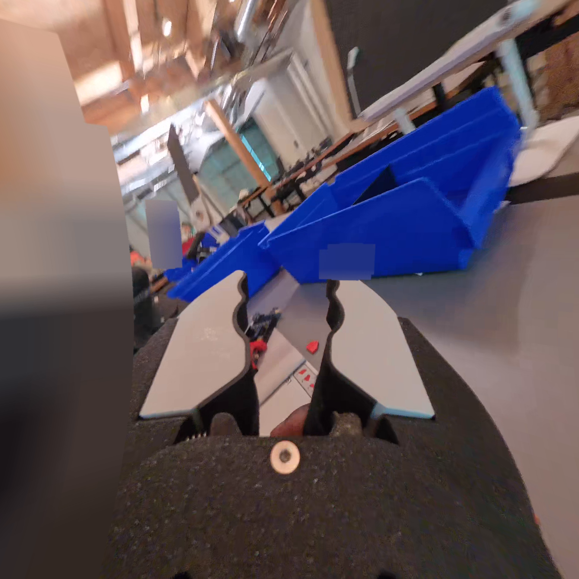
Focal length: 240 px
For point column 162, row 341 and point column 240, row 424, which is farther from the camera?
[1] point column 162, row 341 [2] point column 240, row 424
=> [2] point column 240, row 424
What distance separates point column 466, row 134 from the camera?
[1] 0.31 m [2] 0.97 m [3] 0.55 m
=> [1] 0.31 m
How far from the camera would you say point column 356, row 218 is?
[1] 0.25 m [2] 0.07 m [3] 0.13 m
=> [1] 0.25 m
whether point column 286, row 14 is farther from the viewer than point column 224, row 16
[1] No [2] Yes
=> [2] Yes
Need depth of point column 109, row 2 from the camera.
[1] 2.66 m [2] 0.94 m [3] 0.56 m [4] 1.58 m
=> [1] 2.66 m
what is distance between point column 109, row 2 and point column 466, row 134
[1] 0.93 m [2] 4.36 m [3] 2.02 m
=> [2] 4.36 m
